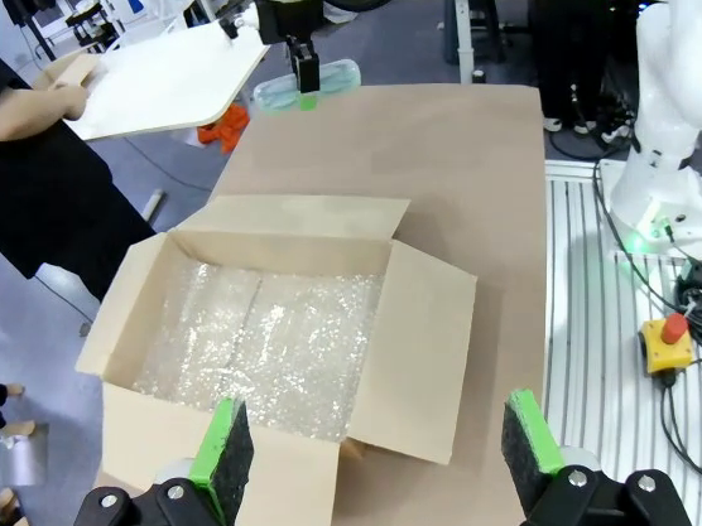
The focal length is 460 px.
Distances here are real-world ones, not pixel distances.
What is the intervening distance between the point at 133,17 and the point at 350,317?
7.467 feet

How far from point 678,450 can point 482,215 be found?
48.5 centimetres

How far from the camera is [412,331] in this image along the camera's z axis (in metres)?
0.50

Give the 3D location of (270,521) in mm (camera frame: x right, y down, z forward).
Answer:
(-90, 280, 439)

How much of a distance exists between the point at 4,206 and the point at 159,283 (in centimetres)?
46.1

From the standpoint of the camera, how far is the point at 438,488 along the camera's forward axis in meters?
0.48

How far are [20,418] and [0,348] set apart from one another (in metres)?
0.53

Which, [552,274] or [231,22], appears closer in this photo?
[231,22]

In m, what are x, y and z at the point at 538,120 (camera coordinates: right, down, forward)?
(0.343, -0.267, 0.770)

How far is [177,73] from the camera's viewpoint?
4.039ft

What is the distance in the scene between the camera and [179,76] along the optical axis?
1.22 m

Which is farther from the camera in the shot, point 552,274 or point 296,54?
point 552,274

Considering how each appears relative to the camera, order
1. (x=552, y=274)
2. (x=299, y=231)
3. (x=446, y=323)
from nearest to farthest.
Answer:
(x=446, y=323)
(x=299, y=231)
(x=552, y=274)

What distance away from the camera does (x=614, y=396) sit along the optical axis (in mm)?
605

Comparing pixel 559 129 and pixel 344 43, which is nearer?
pixel 559 129

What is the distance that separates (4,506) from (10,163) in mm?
1667

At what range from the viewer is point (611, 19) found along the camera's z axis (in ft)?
4.53

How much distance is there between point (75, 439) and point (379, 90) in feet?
5.90

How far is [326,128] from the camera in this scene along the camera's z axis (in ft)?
2.88

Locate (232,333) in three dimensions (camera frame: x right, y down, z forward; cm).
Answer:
(-17.2, 10.1, 64.4)

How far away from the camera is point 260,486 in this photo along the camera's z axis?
0.45m

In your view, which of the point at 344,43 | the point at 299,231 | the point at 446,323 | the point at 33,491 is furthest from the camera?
the point at 344,43

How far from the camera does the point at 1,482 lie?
152.4cm
